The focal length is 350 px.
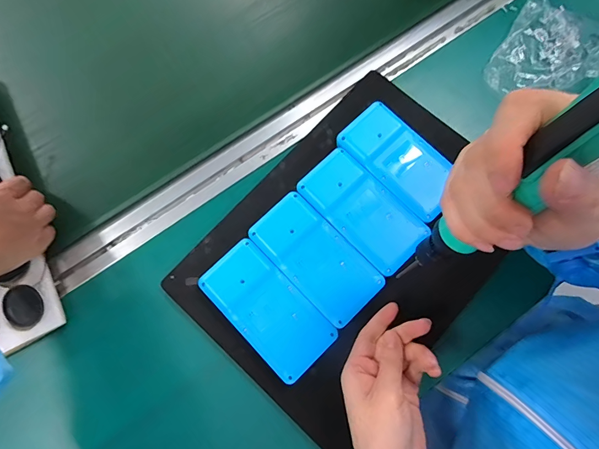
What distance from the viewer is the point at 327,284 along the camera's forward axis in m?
0.351

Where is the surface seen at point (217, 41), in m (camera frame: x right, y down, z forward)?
(-0.190, -0.427, 0.841)

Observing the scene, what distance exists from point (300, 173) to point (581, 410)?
1.023 feet

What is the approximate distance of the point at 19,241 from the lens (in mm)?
343

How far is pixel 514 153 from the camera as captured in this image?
14.9 cm

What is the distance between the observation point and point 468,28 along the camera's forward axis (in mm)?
453

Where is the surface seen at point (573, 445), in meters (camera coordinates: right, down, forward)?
(0.177, 0.143, 0.220)

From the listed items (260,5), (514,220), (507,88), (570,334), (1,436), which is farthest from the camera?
(260,5)

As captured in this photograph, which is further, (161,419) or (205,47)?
(205,47)

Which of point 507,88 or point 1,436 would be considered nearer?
point 1,436

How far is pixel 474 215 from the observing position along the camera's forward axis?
181 millimetres

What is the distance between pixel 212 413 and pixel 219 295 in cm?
12.7

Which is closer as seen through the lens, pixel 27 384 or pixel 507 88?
pixel 27 384

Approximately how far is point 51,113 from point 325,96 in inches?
23.80

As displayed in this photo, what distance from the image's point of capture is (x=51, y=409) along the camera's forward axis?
351mm

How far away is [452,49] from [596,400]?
39.1cm

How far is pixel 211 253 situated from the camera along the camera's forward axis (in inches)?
14.85

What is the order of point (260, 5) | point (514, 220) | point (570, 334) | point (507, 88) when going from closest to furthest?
point (514, 220), point (570, 334), point (507, 88), point (260, 5)

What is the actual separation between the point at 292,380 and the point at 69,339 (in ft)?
0.783

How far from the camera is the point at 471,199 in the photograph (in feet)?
0.582

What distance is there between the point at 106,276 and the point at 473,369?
41.9 cm

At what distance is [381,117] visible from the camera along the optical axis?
394 mm

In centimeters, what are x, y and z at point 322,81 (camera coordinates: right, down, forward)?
(2.9, -18.1, 45.2)
